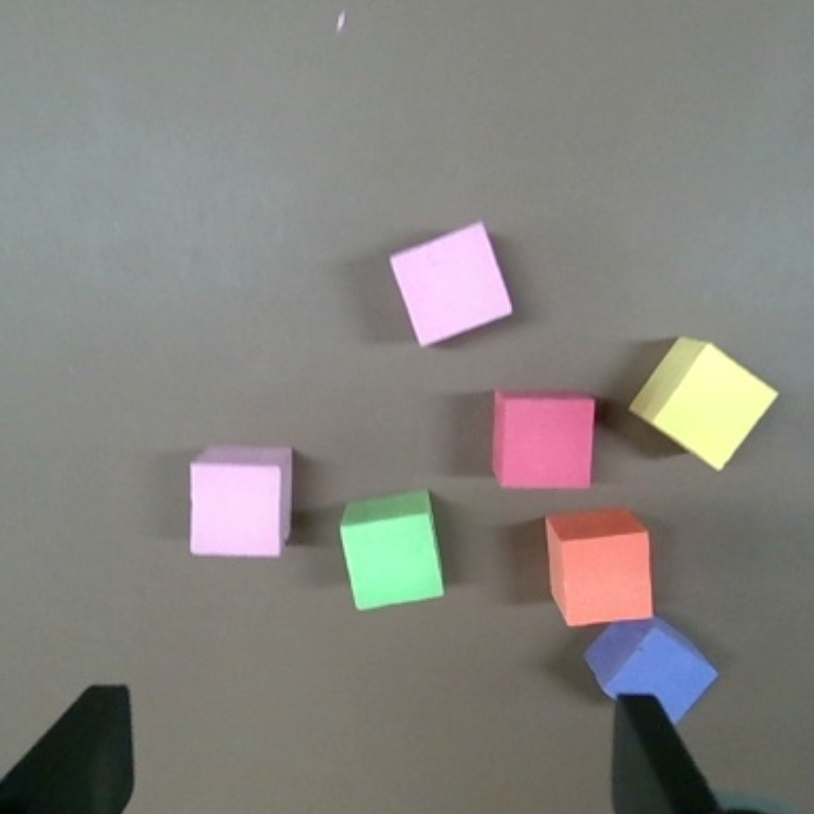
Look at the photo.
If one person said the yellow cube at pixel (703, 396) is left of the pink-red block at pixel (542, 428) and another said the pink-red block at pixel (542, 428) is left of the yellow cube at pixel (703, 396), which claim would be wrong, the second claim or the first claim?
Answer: the first claim
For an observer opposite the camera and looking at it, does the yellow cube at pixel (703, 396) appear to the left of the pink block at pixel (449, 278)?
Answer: yes
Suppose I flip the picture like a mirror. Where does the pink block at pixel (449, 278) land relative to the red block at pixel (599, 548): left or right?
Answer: right
